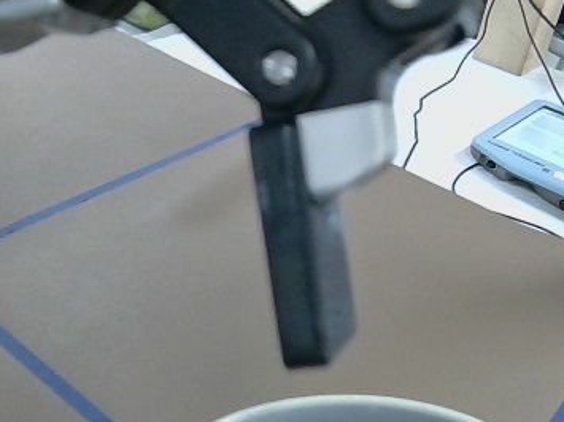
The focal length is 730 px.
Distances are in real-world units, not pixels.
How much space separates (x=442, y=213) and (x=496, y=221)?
4.8 centimetres

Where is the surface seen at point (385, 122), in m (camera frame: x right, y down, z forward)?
(0.014, -0.012, 0.102)

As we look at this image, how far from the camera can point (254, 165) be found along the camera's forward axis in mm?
103

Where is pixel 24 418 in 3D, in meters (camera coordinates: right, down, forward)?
(-0.148, 0.119, 0.419)

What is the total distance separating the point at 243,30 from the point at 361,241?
0.52 m

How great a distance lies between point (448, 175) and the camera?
0.93 m

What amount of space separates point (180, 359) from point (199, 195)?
0.19m

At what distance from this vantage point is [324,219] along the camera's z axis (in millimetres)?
109

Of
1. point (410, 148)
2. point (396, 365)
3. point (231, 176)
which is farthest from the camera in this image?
point (410, 148)

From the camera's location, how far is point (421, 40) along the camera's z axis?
0.326 ft

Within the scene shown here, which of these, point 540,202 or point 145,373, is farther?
point 540,202

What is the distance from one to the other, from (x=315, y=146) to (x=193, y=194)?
53.6 cm

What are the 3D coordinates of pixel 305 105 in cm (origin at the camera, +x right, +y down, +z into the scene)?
(0.3, -1.4, 9.9)

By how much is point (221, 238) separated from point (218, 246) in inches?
0.42

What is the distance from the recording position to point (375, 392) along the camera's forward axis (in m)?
0.47

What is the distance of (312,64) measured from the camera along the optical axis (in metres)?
0.10

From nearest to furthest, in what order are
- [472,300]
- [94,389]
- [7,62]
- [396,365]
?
[94,389]
[396,365]
[472,300]
[7,62]

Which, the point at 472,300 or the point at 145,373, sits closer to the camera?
the point at 145,373

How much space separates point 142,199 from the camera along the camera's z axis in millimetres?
618

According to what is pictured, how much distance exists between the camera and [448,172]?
3.047 ft

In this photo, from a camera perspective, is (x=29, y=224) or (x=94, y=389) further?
(x=29, y=224)

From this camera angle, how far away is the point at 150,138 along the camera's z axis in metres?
0.70
